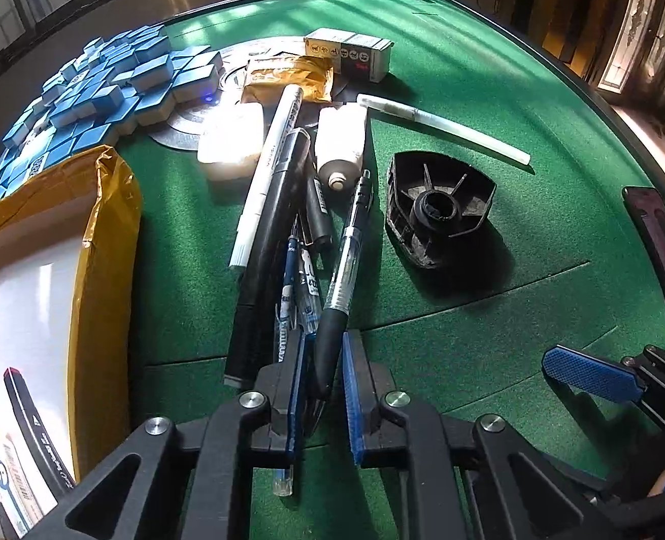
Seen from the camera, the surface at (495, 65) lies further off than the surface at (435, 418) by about 20.6 cm.
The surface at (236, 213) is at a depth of 17.8 cm.
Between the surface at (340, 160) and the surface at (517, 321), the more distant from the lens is the surface at (340, 160).
